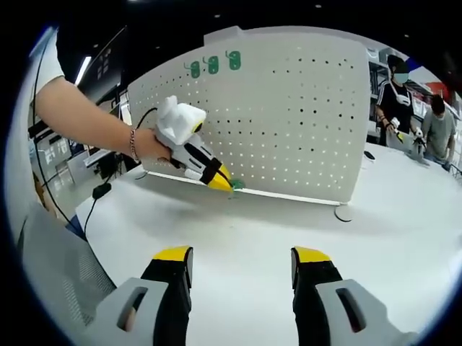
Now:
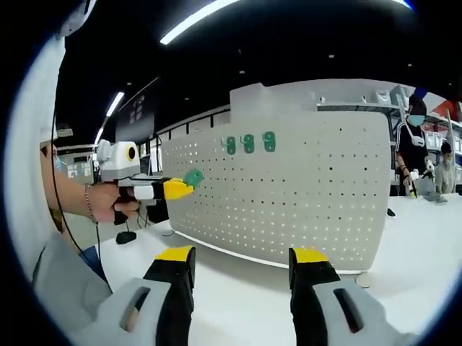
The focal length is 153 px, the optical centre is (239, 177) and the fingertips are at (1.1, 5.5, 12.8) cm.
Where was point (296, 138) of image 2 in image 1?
[263, 57]
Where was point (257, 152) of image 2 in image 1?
[221, 72]
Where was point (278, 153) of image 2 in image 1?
[243, 73]
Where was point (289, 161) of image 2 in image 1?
[255, 81]
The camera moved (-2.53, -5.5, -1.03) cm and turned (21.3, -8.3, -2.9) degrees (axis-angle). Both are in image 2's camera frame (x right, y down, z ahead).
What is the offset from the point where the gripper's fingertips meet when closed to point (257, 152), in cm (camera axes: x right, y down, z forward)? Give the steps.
Match in image 1: (221, 72)
Lens distortion: too large to triangulate
Depth ≈ 34.5 cm
Right of the camera = (x - centre x) * depth / focal length = (257 - 239) * 34.5 / 153 = 4.1 cm
Down from the camera = (y - centre y) * depth / focal length = (152 - 177) * 34.5 / 153 = -5.6 cm
Offset = (right, down, depth) - fingertips = (4.1, -5.6, 34.5) - (1.1, 5.5, 12.8) = (3.0, -11.1, 21.7) cm
If I closed now, would that point be between the fingertips? no
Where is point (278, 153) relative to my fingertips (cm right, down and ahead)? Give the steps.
Match in image 1: (243, 73)
Lens distortion: too large to triangulate
Depth ≈ 32.0 cm
Right of the camera ≈ 8.4 cm
Down from the camera ≈ -5.0 cm
Offset = (right, down, depth) - fingertips = (8.4, -5.0, 32.0) - (1.1, 5.5, 12.8) = (7.3, -10.5, 19.2) cm
If I closed now, would that point be between the fingertips? no
